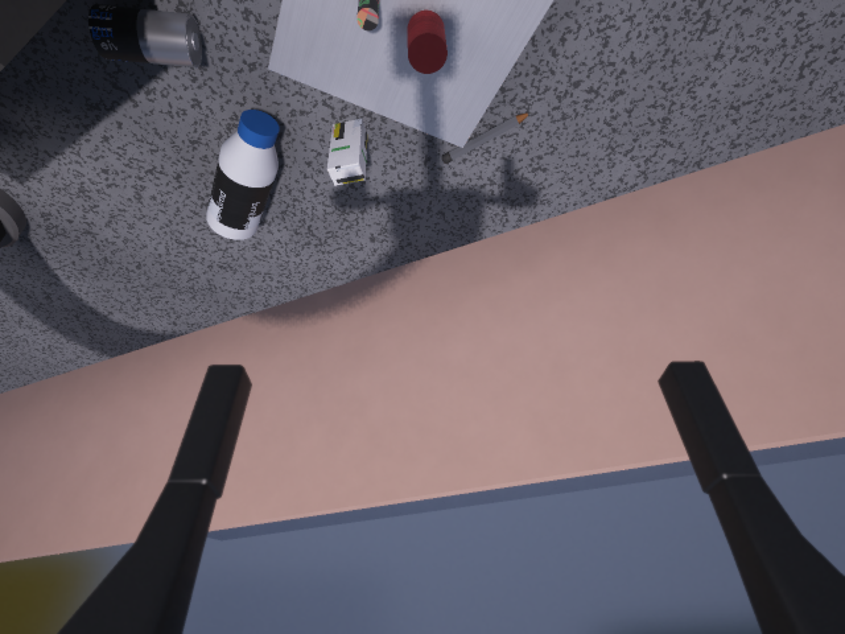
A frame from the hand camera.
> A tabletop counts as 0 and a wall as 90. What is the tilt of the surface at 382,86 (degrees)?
0°
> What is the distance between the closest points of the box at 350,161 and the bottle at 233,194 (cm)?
4 cm
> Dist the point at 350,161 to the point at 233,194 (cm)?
11 cm
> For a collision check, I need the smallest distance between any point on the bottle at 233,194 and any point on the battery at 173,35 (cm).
4 cm
